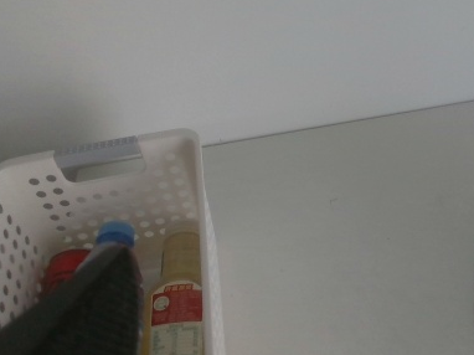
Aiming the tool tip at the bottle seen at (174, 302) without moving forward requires 103mm left and 229mm down.
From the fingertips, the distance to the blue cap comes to 439mm.
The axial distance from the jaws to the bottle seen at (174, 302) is 282mm.
